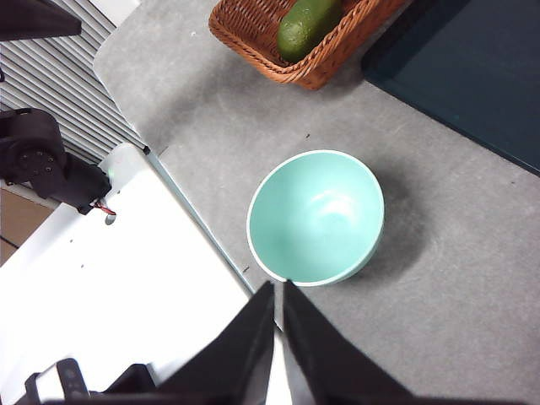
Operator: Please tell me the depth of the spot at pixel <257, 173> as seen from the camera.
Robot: Close to 42.8 centimetres.
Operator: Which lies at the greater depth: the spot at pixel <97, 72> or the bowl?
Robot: The spot at pixel <97, 72>, it's more distant.
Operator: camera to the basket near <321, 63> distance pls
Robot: About 37.6 centimetres from the camera.
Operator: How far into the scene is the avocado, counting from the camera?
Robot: That's 39.5 centimetres.
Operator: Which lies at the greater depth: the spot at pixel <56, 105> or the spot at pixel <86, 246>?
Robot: The spot at pixel <56, 105>, it's more distant.
